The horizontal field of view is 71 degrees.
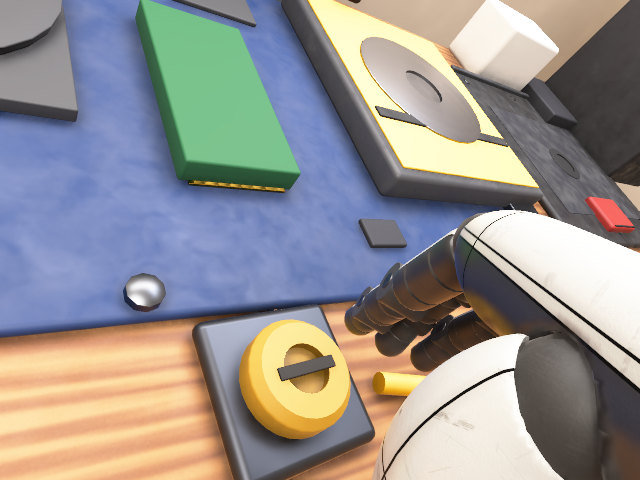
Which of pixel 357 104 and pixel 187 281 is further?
pixel 357 104

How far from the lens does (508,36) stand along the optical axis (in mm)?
1092

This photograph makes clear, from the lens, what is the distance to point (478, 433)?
0.306 feet

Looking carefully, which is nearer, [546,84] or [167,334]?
[167,334]

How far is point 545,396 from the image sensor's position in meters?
0.09

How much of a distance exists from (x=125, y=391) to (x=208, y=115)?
0.28m

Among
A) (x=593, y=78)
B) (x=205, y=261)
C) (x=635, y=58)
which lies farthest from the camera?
(x=593, y=78)

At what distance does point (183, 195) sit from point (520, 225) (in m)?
0.35

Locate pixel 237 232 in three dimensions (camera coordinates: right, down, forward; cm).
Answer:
(-7.9, -0.7, 43.1)

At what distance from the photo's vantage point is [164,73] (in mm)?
469

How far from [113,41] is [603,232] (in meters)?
0.97

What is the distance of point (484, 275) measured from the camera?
134mm

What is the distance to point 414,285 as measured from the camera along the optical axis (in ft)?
0.66

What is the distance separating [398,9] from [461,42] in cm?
56.6

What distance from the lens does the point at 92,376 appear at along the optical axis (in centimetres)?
30.6

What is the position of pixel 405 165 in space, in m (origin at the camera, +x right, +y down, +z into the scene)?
(0.110, -0.096, 0.582)

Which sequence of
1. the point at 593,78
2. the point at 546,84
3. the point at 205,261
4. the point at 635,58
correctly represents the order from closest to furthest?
1. the point at 205,261
2. the point at 635,58
3. the point at 593,78
4. the point at 546,84

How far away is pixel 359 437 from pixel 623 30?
1.38 m

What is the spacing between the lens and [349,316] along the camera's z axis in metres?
0.27

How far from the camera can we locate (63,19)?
0.46 meters

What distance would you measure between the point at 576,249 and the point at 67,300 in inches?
12.42

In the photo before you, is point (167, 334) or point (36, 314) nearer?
point (36, 314)

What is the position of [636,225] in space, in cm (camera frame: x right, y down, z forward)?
(78.3, -3.6, 111.6)
